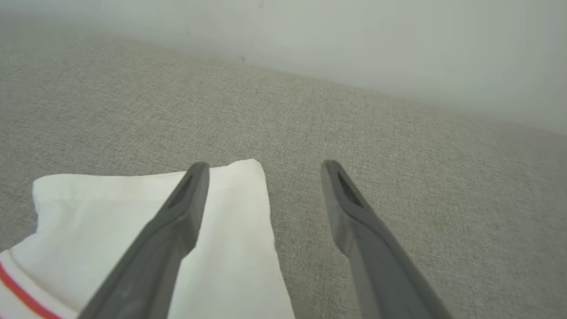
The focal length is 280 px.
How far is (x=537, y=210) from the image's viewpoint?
0.181m

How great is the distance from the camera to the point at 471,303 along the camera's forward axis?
140mm

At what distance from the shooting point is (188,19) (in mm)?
429

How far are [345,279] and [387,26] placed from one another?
339 mm

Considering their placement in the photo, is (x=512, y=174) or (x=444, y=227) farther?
(x=512, y=174)

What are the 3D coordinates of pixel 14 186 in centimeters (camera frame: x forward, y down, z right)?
(15.9, 1.6, -16.0)

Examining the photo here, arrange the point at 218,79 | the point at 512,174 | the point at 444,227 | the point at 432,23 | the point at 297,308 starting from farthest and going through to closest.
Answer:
the point at 432,23 → the point at 218,79 → the point at 512,174 → the point at 444,227 → the point at 297,308

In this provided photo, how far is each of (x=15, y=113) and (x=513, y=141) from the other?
383 mm

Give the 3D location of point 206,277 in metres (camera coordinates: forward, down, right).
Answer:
(0.137, 0.058, -0.038)

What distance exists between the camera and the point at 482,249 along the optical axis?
15.9 centimetres

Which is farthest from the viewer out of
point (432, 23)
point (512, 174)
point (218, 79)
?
point (432, 23)

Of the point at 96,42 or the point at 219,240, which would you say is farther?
the point at 96,42

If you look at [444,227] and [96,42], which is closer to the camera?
[444,227]

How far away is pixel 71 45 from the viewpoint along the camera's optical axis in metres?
0.264

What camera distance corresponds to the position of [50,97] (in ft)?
0.690

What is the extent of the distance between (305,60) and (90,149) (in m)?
0.329

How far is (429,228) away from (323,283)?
72mm

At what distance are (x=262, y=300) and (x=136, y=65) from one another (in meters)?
0.226

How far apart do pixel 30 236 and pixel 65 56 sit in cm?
18.5

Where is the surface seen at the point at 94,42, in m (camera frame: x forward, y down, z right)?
(0.271, -0.115, -0.187)

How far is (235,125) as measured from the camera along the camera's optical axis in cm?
20.7

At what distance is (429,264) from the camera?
15.1 cm

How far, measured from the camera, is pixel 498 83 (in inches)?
15.04
